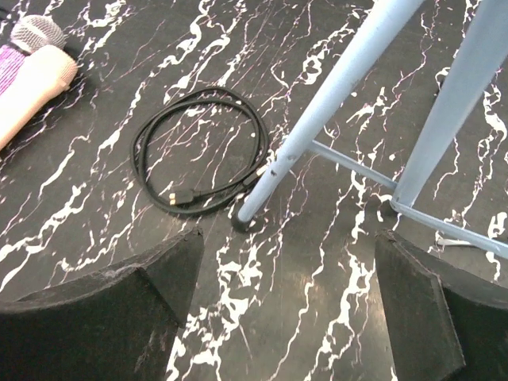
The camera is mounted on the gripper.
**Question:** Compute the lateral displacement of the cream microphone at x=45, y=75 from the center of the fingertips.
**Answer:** 29.2 cm to the left

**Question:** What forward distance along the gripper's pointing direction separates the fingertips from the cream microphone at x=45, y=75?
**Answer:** 28.4 cm

